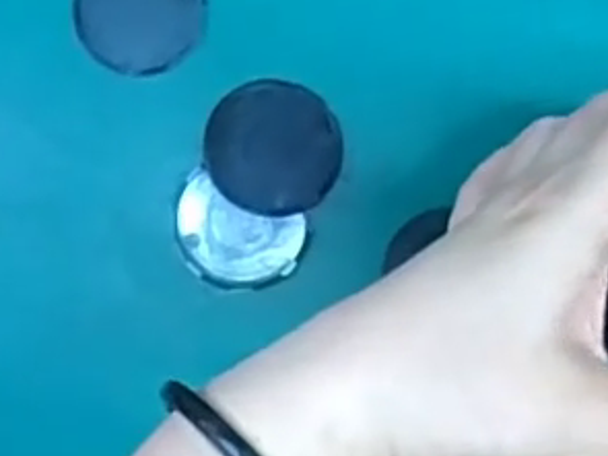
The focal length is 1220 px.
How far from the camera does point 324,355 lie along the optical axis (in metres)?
0.292

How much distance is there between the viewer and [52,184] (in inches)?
18.29

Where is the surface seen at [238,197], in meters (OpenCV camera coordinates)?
(-0.025, -0.012, 0.457)

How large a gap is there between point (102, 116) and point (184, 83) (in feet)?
0.114

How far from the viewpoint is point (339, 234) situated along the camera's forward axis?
46.0 cm

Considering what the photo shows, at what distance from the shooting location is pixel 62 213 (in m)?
0.464

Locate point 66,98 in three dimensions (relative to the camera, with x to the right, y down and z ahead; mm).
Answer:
(-93, -51, 467)

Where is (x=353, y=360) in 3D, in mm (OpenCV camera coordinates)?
(11, 30, 290)

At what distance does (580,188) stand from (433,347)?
0.173ft

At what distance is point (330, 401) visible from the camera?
0.937 feet

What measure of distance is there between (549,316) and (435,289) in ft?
0.085

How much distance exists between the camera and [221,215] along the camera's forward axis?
0.457 m

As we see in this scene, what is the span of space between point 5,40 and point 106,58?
0.043 m

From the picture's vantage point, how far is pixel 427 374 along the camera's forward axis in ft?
0.940

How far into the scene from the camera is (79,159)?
0.465m

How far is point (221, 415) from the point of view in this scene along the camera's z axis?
0.288 meters
